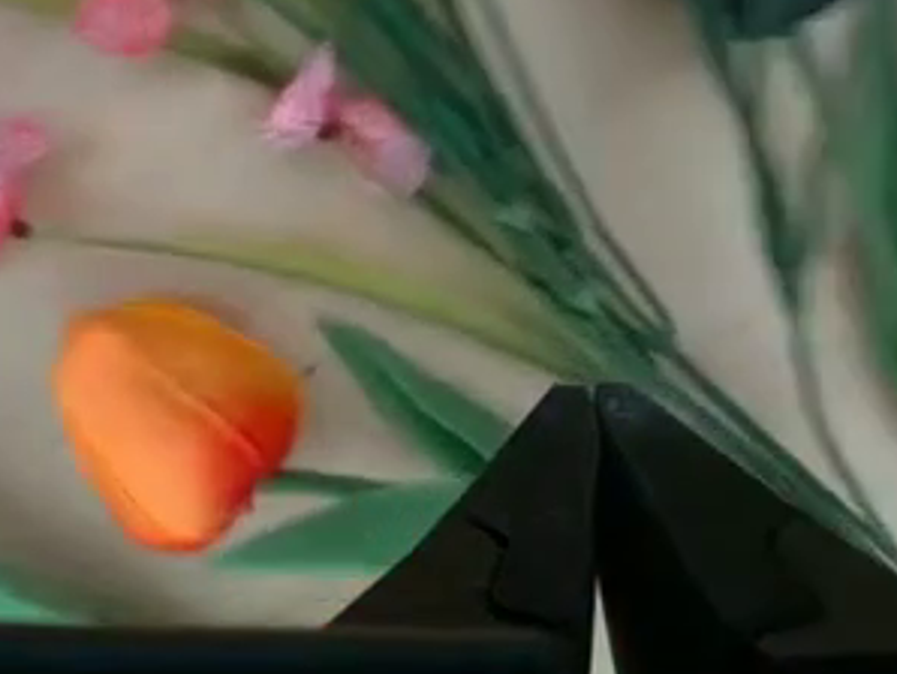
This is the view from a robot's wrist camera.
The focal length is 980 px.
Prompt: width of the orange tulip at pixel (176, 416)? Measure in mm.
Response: Around 45 millimetres.

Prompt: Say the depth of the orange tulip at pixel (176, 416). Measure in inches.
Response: Around 6.6 inches.

